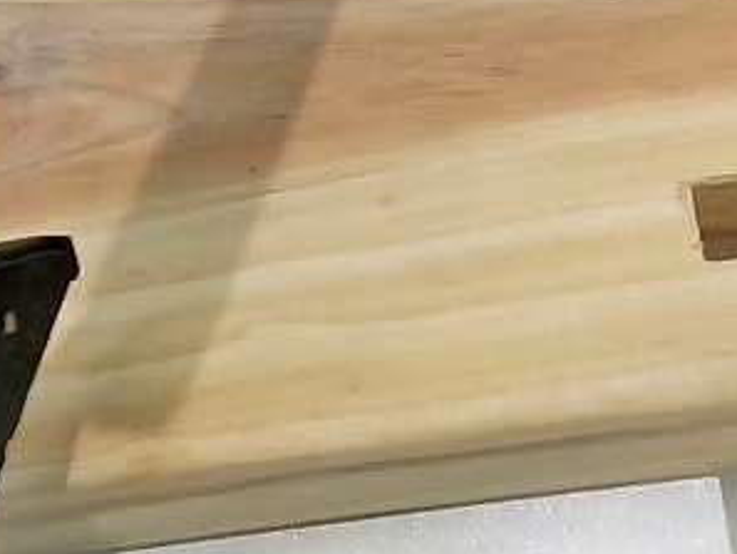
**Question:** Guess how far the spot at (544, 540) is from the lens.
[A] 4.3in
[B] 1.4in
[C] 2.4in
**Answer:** [A]

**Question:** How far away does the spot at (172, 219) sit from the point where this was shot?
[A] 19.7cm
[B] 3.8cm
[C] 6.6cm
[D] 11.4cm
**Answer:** [D]

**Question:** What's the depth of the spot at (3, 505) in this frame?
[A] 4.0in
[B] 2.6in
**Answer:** [A]

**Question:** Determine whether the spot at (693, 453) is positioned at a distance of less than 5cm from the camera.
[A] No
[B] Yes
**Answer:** [A]

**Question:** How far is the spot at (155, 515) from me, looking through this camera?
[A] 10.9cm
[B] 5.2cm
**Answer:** [A]

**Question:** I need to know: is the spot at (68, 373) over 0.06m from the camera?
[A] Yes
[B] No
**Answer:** [A]

